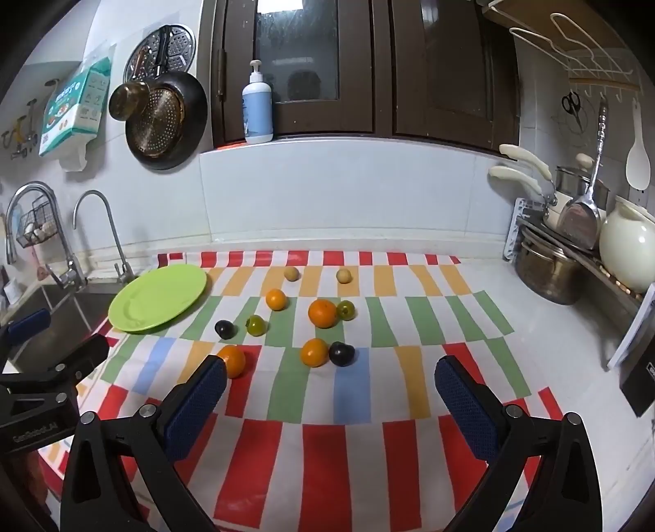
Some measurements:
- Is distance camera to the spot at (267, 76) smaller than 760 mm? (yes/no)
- yes
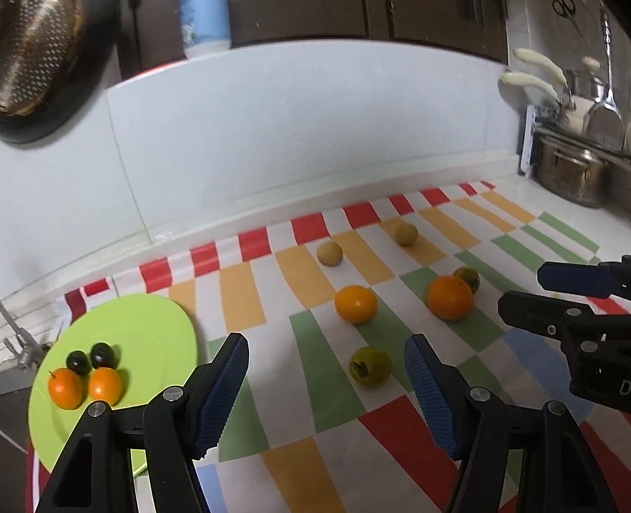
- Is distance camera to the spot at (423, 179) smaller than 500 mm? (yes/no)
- yes
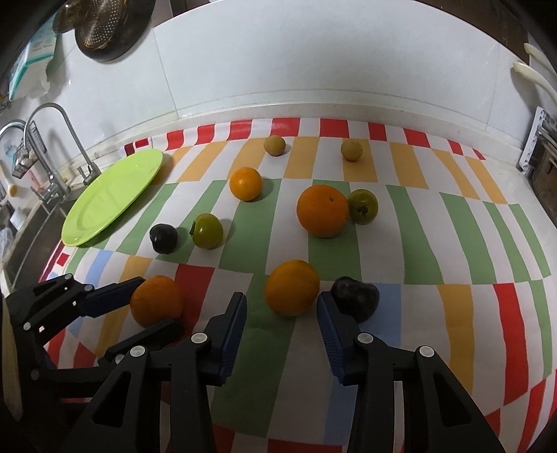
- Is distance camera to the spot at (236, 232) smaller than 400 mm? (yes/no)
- yes
